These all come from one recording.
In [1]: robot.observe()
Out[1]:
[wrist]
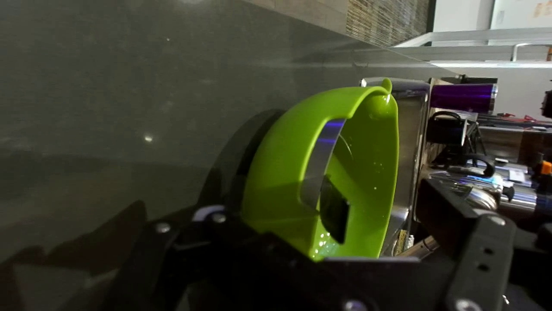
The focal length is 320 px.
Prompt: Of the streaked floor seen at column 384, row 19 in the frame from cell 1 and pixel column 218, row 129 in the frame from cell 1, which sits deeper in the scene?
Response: The streaked floor seen at column 384, row 19 in the frame from cell 1 is the farther one.

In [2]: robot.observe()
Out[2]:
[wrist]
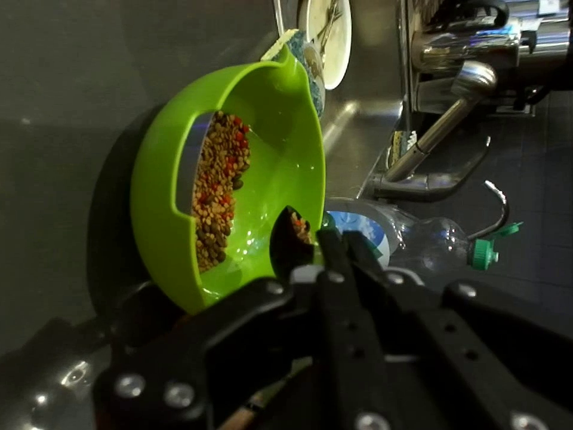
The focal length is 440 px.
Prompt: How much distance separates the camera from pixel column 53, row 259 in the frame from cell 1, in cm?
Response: 15.5 cm or so.

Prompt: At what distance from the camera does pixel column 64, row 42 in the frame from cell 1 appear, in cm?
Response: It's 14.3 cm away.

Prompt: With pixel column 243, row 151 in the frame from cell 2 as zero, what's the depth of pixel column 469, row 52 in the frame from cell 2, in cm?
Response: Roughly 58.9 cm farther from the camera.

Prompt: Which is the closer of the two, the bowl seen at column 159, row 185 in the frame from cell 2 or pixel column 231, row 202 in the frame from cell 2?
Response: It's the bowl seen at column 159, row 185 in the frame from cell 2.

